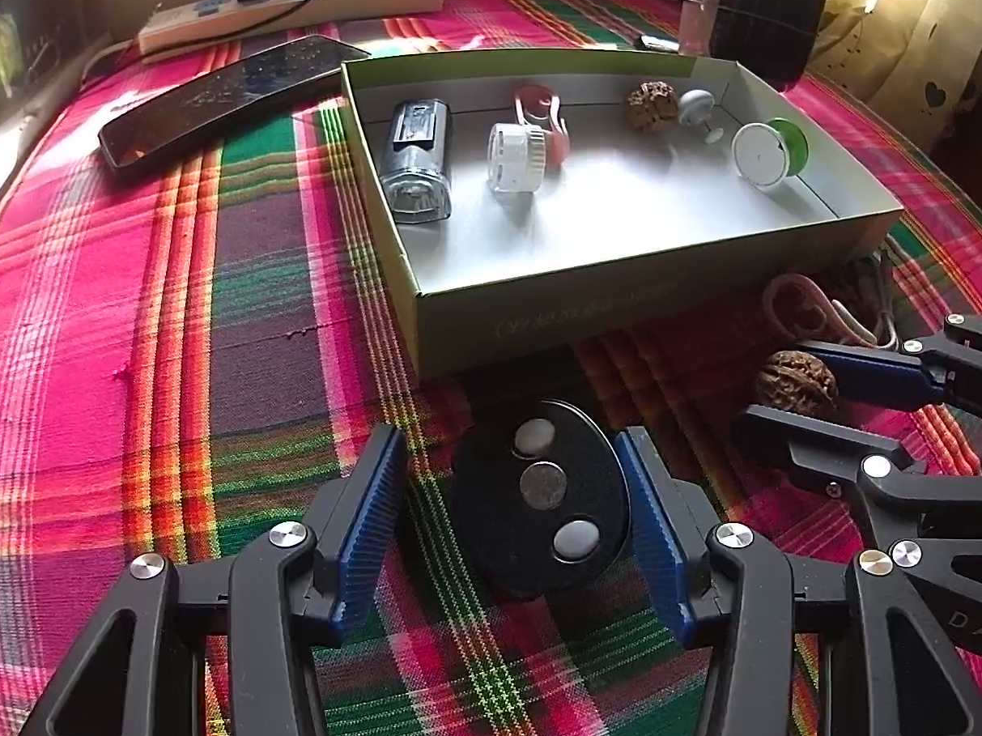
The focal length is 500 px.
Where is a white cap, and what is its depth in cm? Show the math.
Pixel: (516, 150)
Edge pixels: (517, 124), (517, 192)
Span in the image = 192 − 124 = 68 px
Physical span ≈ 2.6 cm
Distance = focal length × physical span / span in the image = 500 × 2.6 / 68 = 19.1 cm
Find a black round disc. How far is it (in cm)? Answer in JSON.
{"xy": [516, 545], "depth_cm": 10.4}
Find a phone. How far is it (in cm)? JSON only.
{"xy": [174, 125], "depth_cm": 19.7}
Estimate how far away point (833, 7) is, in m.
0.510
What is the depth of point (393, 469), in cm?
10.7
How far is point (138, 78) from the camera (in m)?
0.261
